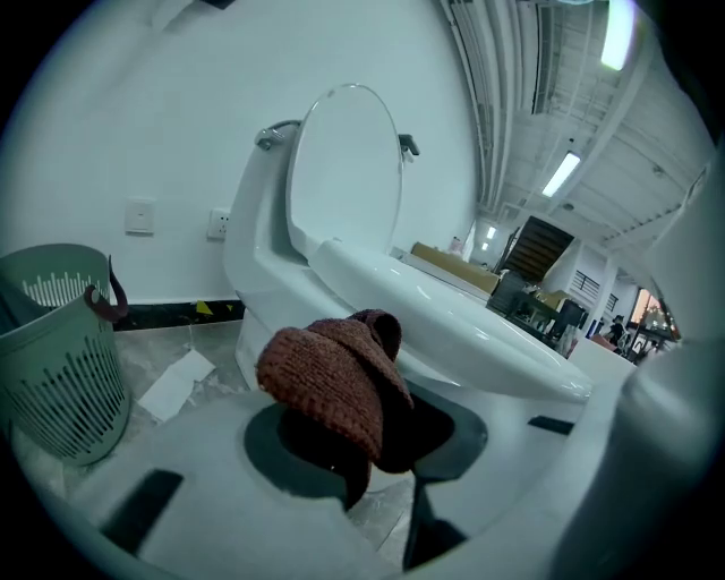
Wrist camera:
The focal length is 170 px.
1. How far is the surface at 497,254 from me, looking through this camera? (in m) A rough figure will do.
4.5 m.
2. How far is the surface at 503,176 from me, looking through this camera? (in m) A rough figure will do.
2.1 m.
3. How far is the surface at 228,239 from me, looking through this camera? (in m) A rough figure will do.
0.3 m.
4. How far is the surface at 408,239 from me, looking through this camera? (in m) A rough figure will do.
1.5 m.
